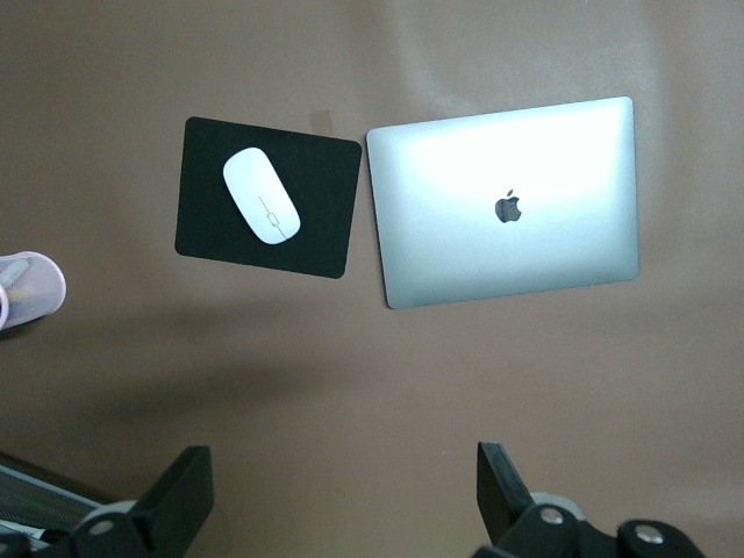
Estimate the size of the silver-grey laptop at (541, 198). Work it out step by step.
True span ≈ 30.2 cm
Endpoints: (377, 219), (634, 187)
Span in pixels = √((634 - 377)² + (219 - 187)²) = 259 px
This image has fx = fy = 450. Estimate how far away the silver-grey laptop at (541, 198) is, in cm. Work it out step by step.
Depth = focal length × true span / span in pixels = 450 × 30.2 / 259 = 52.5 cm
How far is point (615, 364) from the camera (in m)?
0.561
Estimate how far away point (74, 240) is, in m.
0.543
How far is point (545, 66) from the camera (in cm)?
50.4
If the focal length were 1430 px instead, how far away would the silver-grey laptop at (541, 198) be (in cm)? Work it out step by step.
Depth = focal length × true span / span in pixels = 1430 × 30.2 / 259 = 166.7 cm
